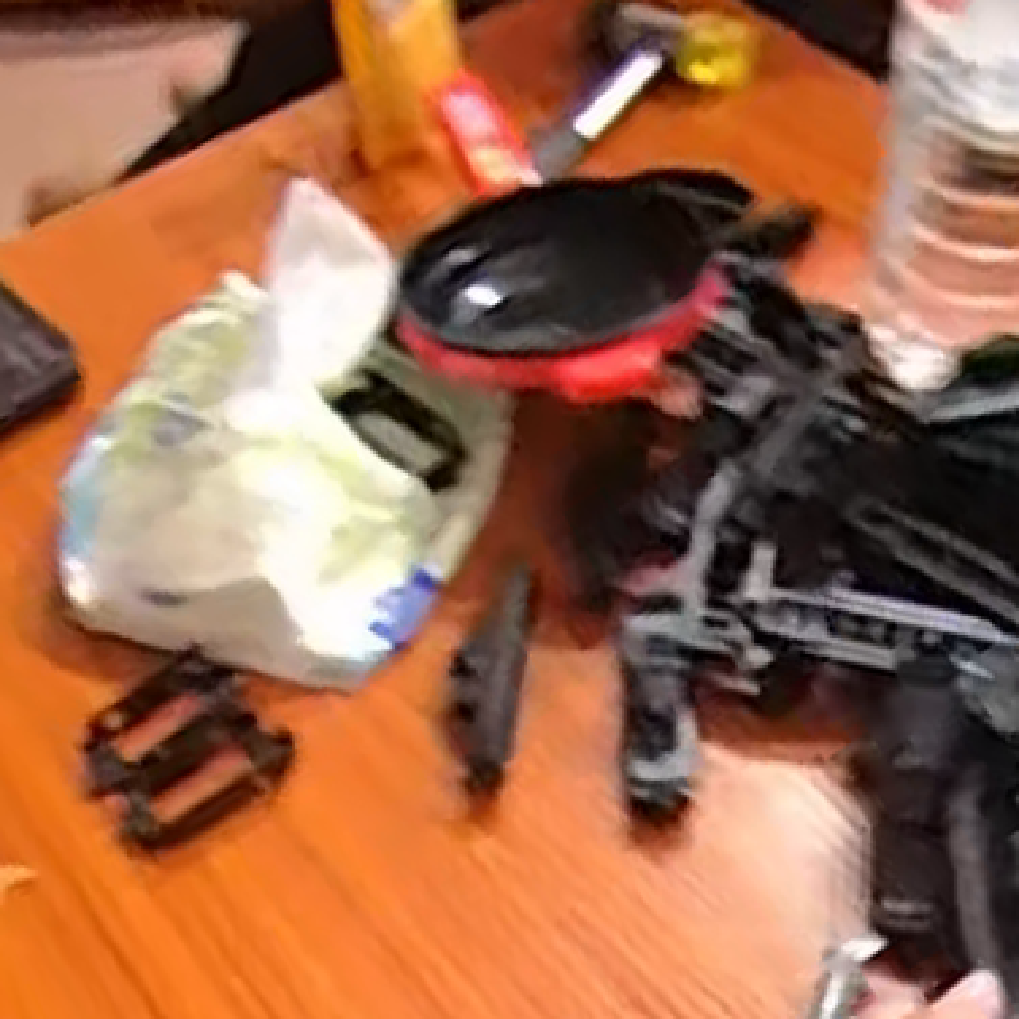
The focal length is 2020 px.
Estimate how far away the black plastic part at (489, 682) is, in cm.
55.0
